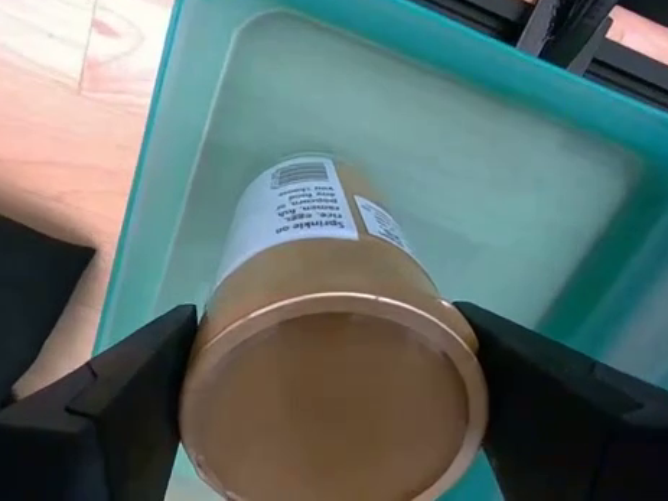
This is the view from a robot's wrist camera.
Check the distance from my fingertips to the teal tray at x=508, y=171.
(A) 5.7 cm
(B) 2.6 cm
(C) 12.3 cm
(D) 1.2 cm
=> (C)
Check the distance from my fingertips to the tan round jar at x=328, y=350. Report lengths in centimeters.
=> 2.1 cm
